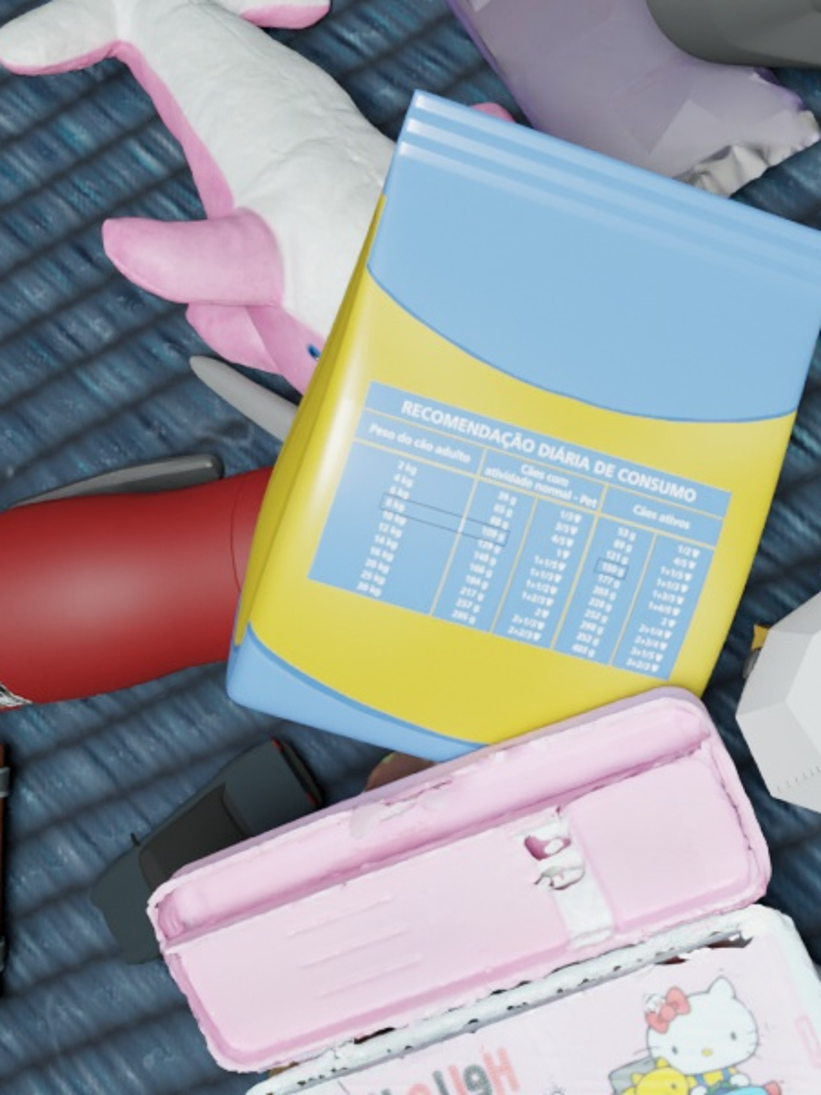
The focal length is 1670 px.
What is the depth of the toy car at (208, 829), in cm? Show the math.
Endpoints: (110, 932), (300, 754)
Physical size ≈ 10.6 cm
Size in pixels = √((300 − 110)² + (932 − 754)²) = 260 px
Distance = focal length × physical size ÷ size in pixels = 1670 × 10.6 ÷ 260 = 68.1 cm
